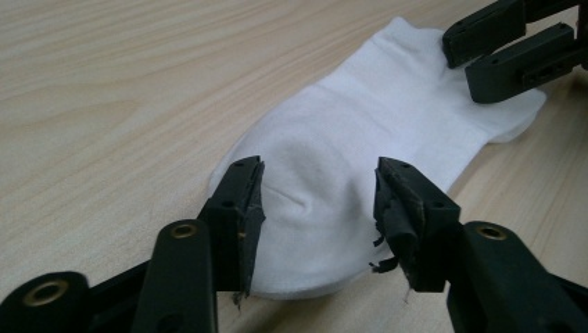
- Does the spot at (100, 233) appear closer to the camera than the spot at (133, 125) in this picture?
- yes
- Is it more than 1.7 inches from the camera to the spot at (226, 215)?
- yes
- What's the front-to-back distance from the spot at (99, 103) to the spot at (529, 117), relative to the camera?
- 1.2 inches
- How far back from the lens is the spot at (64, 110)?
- 4.9 inches
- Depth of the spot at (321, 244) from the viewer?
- 3.6 inches
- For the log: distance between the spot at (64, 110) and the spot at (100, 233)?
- 2.4 inches
